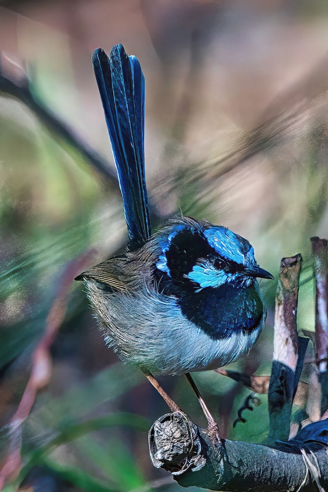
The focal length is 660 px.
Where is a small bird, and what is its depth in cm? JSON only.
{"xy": [170, 265], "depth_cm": 19.0}
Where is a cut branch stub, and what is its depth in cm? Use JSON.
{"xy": [284, 349], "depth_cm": 20.7}
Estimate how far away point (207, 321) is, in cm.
18.4
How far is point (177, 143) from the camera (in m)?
0.20
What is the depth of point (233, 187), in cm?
20.8
